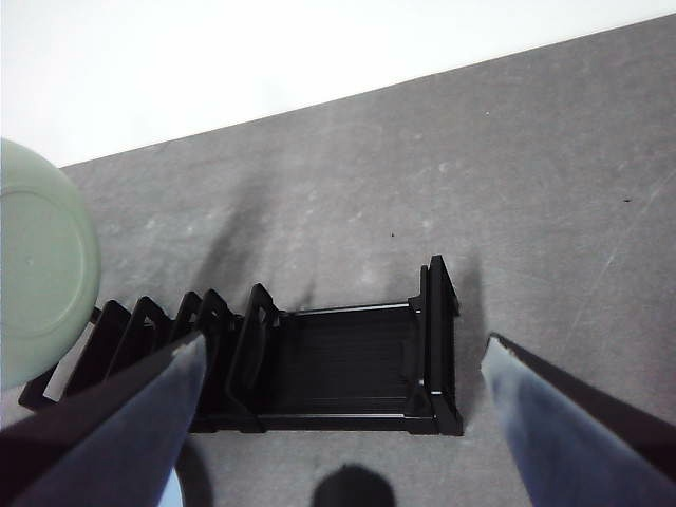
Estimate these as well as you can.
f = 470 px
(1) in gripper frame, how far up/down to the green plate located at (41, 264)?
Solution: down by 6.5 cm
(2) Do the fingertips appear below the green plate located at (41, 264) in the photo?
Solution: yes
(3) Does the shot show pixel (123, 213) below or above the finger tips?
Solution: above
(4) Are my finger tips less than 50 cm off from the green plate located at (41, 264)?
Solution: yes
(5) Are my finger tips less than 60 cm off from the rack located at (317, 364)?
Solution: yes
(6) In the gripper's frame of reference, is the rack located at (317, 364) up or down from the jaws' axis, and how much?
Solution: down by 18.8 cm
